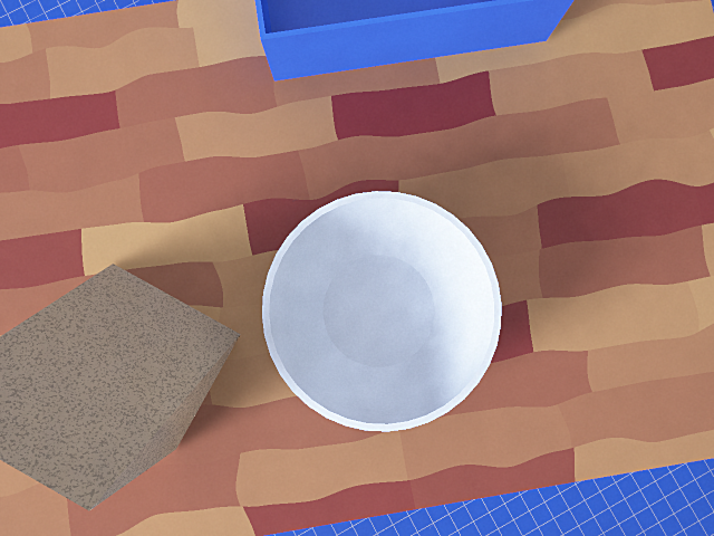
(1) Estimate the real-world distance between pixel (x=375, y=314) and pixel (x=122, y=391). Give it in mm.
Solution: 115 millimeters
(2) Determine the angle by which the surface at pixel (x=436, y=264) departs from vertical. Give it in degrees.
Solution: 45°
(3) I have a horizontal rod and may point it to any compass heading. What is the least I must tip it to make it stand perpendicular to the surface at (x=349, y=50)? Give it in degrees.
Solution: 0°
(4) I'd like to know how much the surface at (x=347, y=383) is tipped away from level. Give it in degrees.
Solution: 47°
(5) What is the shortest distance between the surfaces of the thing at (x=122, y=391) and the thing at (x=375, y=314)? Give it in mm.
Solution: 28 millimeters
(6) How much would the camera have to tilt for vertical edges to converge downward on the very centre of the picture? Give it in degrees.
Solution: 5°
